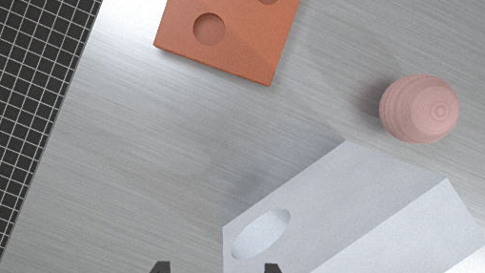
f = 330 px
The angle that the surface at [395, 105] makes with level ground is 64 degrees.
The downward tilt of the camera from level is 81 degrees.
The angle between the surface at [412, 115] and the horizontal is 38 degrees.
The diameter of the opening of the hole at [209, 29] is 1.8 centimetres.
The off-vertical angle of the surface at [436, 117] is 79 degrees.
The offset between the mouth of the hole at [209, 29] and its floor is 0.5 centimetres.
